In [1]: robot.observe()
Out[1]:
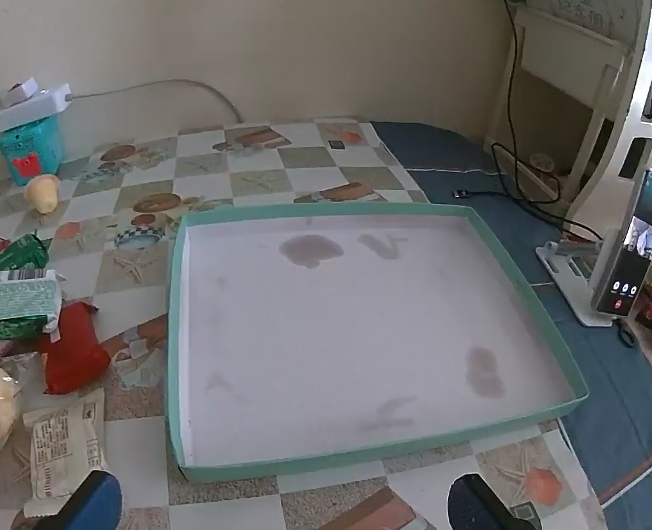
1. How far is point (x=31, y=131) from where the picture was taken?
16 in
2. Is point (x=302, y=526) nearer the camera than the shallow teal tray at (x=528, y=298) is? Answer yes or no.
yes
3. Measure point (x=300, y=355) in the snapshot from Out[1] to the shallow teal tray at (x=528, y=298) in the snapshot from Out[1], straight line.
8 in
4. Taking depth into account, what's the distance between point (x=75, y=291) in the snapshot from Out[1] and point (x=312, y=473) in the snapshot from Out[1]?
10 in
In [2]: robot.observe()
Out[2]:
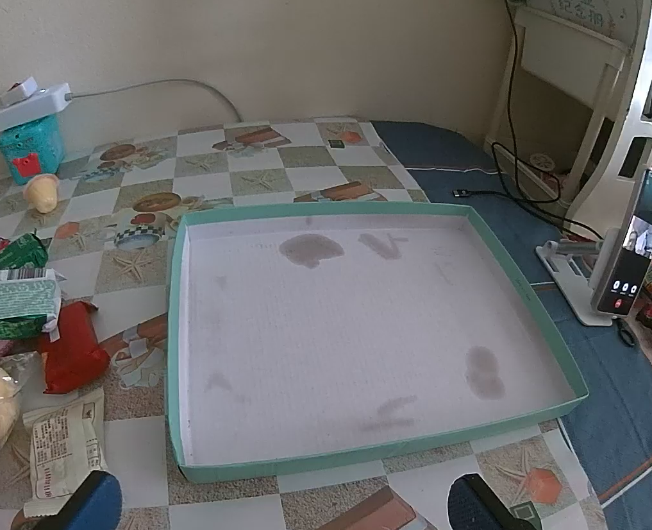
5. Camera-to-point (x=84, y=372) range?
9 in
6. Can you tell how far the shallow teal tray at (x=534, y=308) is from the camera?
12 in
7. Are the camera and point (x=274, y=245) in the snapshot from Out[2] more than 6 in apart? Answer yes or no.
yes
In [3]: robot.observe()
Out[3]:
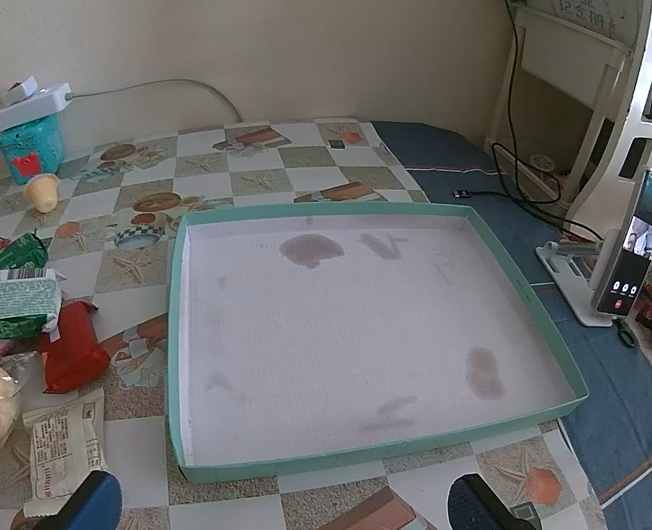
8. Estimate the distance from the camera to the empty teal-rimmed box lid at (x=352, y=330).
12 in
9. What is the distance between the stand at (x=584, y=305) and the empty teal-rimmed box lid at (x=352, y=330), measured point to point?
11 in
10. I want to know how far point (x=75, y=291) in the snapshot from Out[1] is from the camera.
12 in
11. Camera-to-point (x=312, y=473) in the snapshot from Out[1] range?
8 in
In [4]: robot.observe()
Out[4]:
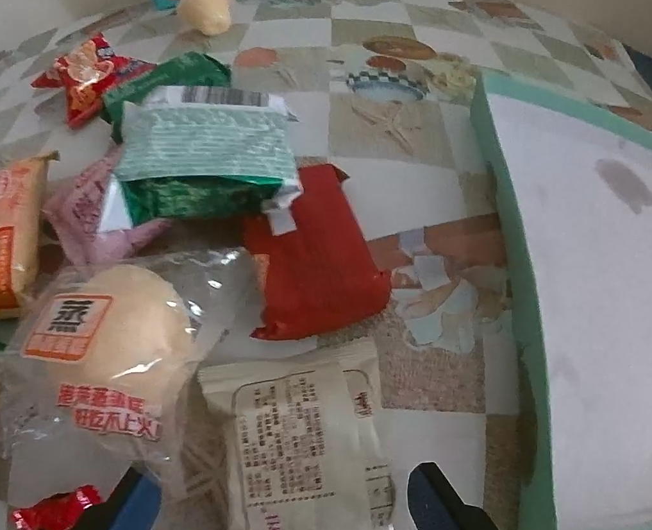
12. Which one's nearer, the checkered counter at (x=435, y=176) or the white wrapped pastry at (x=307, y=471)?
the white wrapped pastry
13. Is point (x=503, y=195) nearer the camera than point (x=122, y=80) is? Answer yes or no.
yes
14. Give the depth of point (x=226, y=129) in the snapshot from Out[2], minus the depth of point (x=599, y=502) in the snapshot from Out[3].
13 in
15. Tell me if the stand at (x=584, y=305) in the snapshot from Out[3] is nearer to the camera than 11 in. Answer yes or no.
no
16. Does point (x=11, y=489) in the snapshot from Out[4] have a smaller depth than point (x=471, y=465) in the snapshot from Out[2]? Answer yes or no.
yes
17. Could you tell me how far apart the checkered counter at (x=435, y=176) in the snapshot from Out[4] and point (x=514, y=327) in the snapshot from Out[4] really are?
3 in
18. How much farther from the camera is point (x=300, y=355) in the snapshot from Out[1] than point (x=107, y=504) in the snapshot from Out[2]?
8 in
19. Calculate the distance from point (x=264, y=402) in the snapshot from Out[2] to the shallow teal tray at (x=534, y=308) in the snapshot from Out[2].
9 in
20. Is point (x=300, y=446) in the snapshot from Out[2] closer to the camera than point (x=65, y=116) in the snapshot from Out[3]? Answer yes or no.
yes
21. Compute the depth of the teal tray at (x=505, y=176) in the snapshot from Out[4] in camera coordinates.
6 in
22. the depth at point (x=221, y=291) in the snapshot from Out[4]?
5 in
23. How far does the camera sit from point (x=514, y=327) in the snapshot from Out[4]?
6 in
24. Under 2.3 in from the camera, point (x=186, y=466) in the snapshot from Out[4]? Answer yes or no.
no
